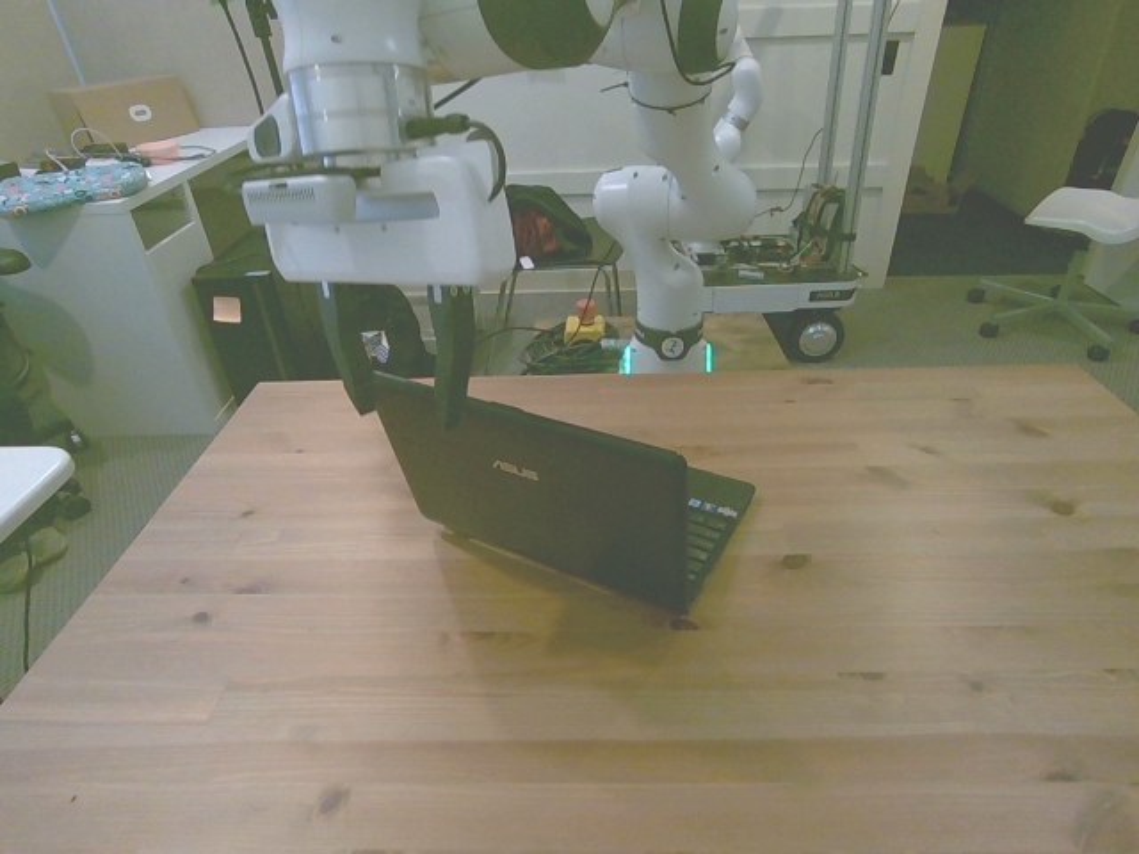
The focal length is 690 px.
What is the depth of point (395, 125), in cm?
40.3
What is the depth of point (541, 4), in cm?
40.3
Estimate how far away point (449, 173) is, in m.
0.387
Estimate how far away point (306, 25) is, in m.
0.383
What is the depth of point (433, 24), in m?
0.438
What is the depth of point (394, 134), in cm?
40.4
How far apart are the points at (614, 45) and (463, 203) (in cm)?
49.3
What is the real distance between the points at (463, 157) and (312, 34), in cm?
10.7
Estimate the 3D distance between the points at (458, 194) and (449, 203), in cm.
0.9
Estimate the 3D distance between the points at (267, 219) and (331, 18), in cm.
15.2
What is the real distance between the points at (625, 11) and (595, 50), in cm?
34.6
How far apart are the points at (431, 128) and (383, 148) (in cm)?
3.0
